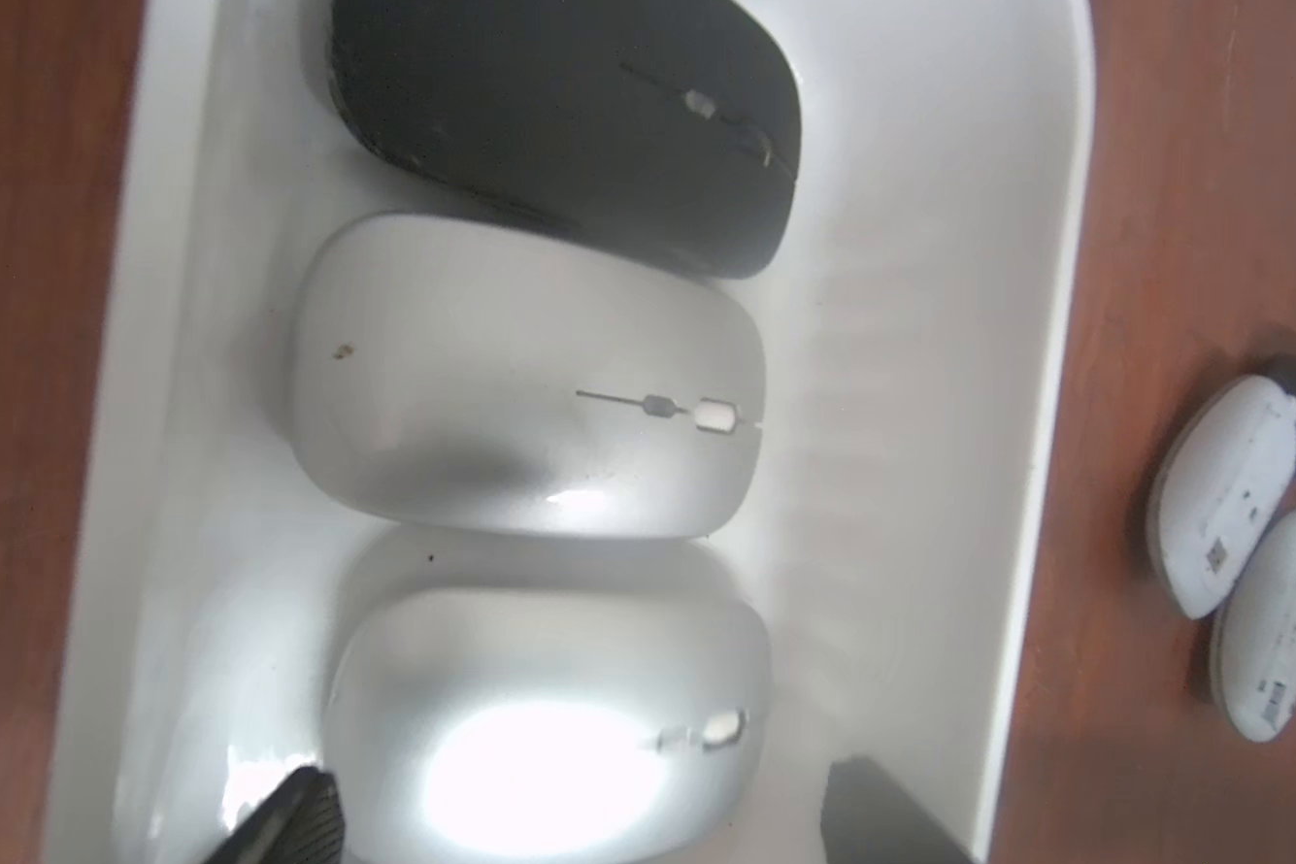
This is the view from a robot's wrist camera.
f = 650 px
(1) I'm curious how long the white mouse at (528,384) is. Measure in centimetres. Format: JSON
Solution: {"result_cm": 10.2}
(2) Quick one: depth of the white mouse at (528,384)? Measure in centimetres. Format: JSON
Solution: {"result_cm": 12.3}
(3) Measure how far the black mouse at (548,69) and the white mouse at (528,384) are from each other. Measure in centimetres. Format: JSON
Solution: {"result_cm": 5.5}
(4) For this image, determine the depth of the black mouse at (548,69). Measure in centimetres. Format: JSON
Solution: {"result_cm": 12.2}
